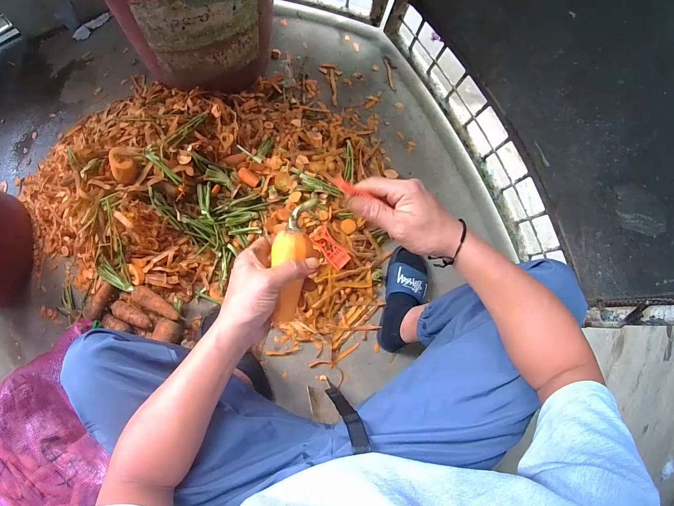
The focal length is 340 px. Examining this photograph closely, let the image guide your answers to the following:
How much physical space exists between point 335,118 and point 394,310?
533 mm

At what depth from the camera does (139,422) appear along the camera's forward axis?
0.286 meters

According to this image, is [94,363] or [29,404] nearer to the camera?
[94,363]

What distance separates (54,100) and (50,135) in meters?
0.156

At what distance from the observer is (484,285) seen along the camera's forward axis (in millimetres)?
358

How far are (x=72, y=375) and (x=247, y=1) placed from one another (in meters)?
0.721

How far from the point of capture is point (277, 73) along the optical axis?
2.779 ft

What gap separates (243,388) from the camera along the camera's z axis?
0.495m

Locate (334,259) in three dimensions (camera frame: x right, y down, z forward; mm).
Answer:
(-7, 15, 781)

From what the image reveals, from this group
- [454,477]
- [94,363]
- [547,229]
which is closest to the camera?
[454,477]

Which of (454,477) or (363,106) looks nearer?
(454,477)

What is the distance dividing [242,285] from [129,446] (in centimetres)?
22.9

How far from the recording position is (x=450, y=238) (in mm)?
348

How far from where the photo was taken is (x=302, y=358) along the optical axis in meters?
0.797

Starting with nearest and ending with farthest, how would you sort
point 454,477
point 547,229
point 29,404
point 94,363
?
point 454,477 → point 94,363 → point 29,404 → point 547,229

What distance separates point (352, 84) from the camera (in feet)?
2.971

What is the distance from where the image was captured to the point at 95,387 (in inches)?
12.00

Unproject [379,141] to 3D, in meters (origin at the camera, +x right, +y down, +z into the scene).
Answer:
(0.123, -0.309, 0.893)

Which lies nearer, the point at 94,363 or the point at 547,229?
the point at 94,363

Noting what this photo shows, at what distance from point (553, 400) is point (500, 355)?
13.8 cm

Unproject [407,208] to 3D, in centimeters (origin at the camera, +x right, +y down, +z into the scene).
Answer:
(7.6, -4.7, 35.2)

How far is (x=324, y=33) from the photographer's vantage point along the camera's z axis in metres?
0.931

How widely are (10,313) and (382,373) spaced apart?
3.748 ft
